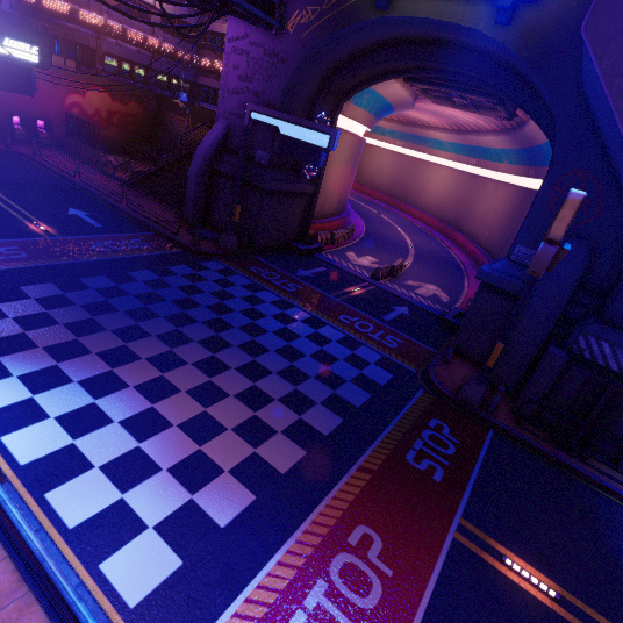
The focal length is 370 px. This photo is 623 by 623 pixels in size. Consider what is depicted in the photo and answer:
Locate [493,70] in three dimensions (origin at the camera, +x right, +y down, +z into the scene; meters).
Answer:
(7.86, -10.37, 15.77)

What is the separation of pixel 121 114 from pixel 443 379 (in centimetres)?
3762

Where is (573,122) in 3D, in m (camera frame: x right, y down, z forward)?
(9.16, -6.58, 12.60)

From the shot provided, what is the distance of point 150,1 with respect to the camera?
33673 mm

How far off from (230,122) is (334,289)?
11.3 m

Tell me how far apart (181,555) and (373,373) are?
8481 mm

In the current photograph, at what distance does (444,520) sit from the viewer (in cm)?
854

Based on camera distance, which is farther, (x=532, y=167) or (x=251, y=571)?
(x=532, y=167)

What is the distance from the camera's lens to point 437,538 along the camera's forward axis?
8.06m

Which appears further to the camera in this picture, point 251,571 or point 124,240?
point 124,240

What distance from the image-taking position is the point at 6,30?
1040cm

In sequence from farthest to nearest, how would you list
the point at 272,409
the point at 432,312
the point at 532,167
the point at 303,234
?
the point at 532,167 > the point at 303,234 > the point at 432,312 > the point at 272,409

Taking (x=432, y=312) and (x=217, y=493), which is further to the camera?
(x=432, y=312)

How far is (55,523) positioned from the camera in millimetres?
6666

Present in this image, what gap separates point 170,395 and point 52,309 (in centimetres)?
544

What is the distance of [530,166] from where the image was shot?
2929 cm

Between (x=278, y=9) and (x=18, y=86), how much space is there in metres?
12.2

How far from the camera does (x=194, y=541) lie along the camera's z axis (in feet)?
22.7

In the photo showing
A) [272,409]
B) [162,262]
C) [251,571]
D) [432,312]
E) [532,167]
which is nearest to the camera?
[251,571]

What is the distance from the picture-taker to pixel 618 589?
7.94 meters

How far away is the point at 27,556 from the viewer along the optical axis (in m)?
5.51

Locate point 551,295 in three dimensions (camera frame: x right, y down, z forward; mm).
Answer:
(8601, -553, 12873)

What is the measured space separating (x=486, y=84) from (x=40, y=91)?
3284cm
